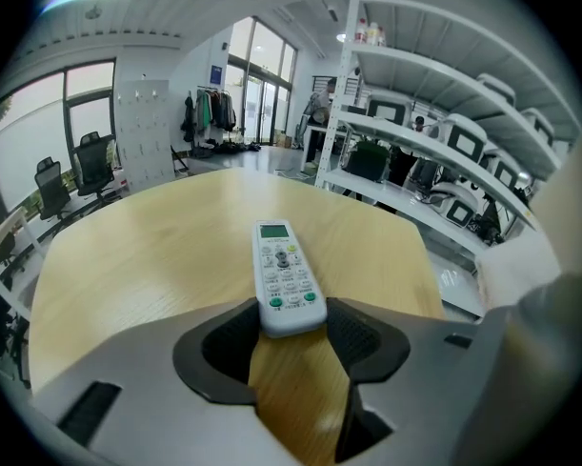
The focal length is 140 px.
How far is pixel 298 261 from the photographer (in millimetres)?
114

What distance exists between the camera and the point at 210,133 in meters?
2.637

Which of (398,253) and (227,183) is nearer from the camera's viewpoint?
(398,253)

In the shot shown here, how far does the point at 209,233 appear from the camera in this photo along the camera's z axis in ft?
0.573

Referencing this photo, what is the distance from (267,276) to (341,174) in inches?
37.04

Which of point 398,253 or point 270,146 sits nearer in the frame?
point 398,253

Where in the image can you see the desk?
(144,254)

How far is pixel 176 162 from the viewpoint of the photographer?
2357mm

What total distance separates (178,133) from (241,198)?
3452mm

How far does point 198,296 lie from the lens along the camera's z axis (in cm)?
10.7

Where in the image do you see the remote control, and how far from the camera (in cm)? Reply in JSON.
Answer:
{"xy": [284, 270], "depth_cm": 10.7}

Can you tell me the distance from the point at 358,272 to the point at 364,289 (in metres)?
0.023

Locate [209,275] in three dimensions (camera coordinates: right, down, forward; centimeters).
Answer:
(-8.0, 4.2, 12.7)

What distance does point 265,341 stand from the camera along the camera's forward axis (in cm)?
8.8

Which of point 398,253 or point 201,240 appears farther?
point 398,253

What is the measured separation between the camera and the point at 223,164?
2177mm

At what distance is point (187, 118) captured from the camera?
198.8 centimetres

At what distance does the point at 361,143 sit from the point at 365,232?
3.080 ft

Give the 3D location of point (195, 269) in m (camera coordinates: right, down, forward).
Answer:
(-0.097, 0.037, 0.129)
